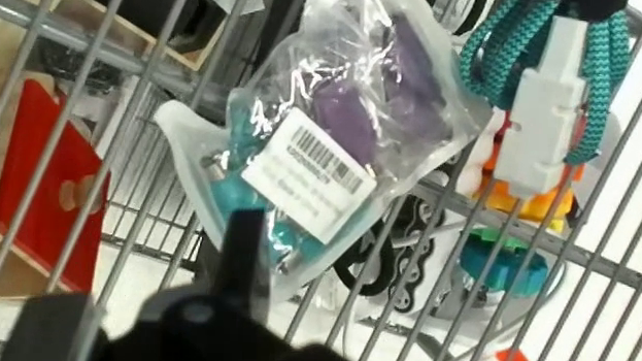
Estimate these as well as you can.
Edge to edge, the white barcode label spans 1.3 inches.
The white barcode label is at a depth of 11.1 inches.
